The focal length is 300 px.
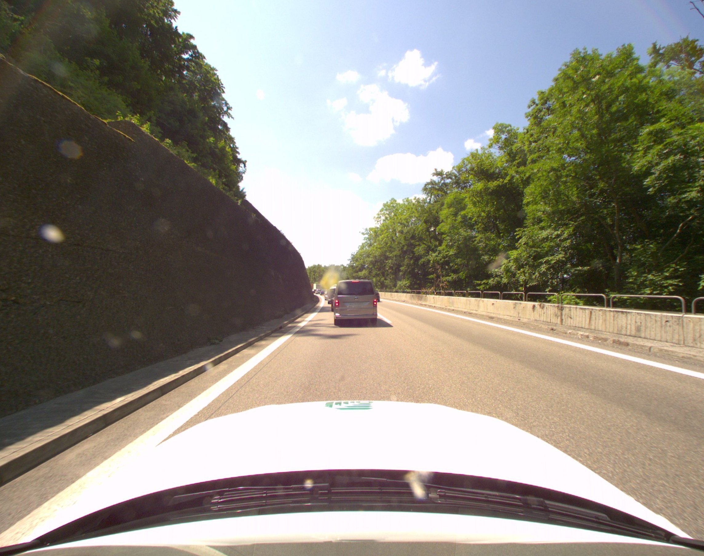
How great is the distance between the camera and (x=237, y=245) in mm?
12549

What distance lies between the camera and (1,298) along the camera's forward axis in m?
3.43

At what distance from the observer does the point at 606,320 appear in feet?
29.1

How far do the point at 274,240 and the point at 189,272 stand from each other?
14.1 m

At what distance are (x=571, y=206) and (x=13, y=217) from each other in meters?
20.4

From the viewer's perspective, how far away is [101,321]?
4675 millimetres

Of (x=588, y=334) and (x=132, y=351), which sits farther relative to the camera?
(x=588, y=334)

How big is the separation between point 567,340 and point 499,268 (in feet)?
59.4

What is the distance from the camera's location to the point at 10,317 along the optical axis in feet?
11.4

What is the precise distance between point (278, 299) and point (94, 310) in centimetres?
1227

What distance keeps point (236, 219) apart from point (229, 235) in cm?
194

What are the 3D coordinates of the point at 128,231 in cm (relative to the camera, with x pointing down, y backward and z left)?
(-94, -600, 457)

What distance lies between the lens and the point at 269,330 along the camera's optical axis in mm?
10430

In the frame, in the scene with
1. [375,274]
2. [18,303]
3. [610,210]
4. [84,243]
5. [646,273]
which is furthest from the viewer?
[375,274]

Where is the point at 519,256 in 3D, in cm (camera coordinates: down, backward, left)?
(-142, -2106, -1158)

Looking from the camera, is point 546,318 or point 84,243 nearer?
point 84,243

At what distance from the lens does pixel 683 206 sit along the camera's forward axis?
43.5ft

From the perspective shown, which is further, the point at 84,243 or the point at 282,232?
the point at 282,232

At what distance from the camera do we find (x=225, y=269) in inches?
407

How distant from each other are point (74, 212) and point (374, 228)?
185ft

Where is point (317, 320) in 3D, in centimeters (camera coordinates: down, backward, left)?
(213, -1504, 179)

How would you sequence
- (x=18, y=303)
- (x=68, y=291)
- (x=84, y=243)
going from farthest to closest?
(x=84, y=243) > (x=68, y=291) > (x=18, y=303)

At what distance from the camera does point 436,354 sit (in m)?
6.78
